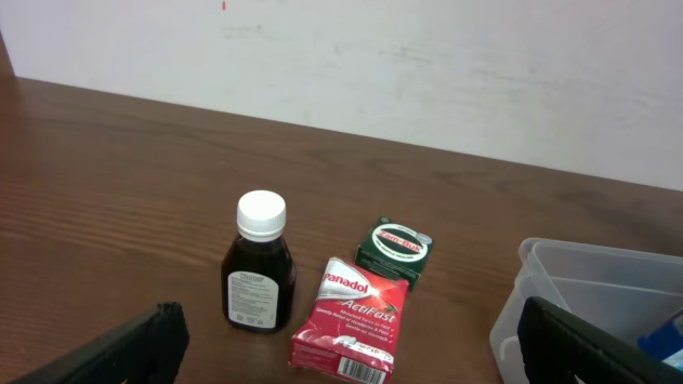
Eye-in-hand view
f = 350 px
Measured from the camera, the spot at pixel column 522, row 104 is 56.9 cm away.
The distance from the camera to the spot at pixel column 181, row 198 is 39.0 cm.
The estimated distance from the spot at pixel column 181, row 88 to the spot at pixel column 181, row 198 is 28.4 cm.
Seen from the camera, the spot at pixel column 262, row 74 lies at a depth of 56.9 cm.
Taking depth into account, the spot at pixel column 522, row 104 and the spot at pixel column 241, row 153 are 45.0 cm apart.
Along the optical axis, the spot at pixel column 181, row 88 lies beyond the spot at pixel column 661, row 317 by 30.4 cm.
Judging by eye, the spot at pixel column 305, row 283 is 31.7 cm from the camera.
Seen from the camera, the spot at pixel column 241, row 153 lies at a depth of 50.0 cm.
